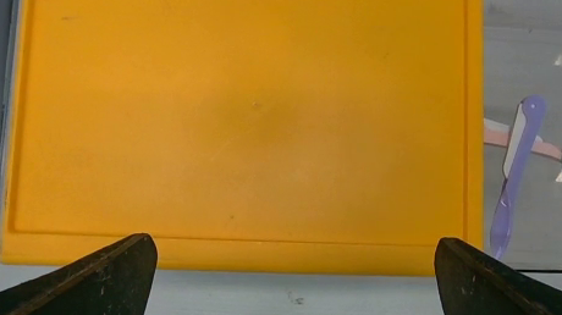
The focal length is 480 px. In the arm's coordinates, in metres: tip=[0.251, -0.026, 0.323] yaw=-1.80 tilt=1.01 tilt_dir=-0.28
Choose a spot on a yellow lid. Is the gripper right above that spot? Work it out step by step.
Yellow lid: at (244, 109)
Where the gripper would land: (289, 245)
Offset right in the picture: about -0.023 m
Offset up in the picture: about 0.067 m
Picture right, in the arm's axes = (cos(yaw), sin(yaw)) = (cos(-1.80), sin(-1.80)) = (-0.227, -0.974)
Picture up, in the arm's axes = (-sin(yaw), cos(yaw)) = (0.974, -0.227)
Move = offset right * picture right + offset up * picture up = -0.023 * (-0.227, -0.974) + 0.067 * (0.974, -0.227) = (0.070, 0.007) m
New position = tip + move = (0.251, -0.026) + (0.070, 0.007) = (0.321, -0.019) m
Distance to move = sqrt(0.070^2 + 0.007^2) = 0.070 m
Lined up (within 0.02 m)? 0.070 >= 0.02, so no
